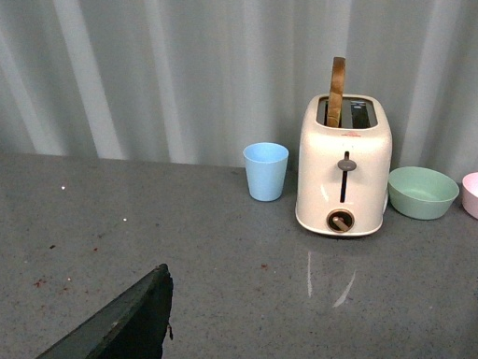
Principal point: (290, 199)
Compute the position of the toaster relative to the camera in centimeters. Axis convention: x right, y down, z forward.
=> (6.8, -4.6, 47.8)
